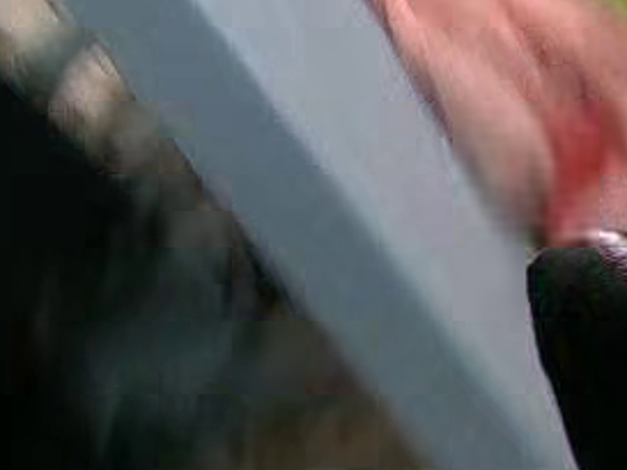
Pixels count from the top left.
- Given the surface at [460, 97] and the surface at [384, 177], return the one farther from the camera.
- the surface at [460, 97]
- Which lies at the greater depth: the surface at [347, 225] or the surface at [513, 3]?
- the surface at [513, 3]
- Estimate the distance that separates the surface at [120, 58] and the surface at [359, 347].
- 14.4 cm
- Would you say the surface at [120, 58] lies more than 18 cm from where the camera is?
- yes
